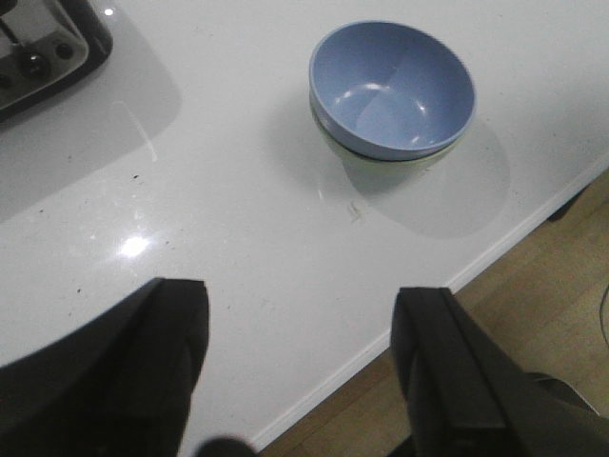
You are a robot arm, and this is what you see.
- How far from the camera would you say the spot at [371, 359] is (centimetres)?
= 34.3
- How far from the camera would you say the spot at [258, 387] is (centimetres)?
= 33.8
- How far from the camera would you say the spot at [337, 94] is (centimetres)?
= 41.7
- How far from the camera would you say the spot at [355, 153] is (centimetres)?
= 35.7
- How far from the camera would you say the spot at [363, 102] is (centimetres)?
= 42.8
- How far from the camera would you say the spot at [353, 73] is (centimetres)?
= 42.1
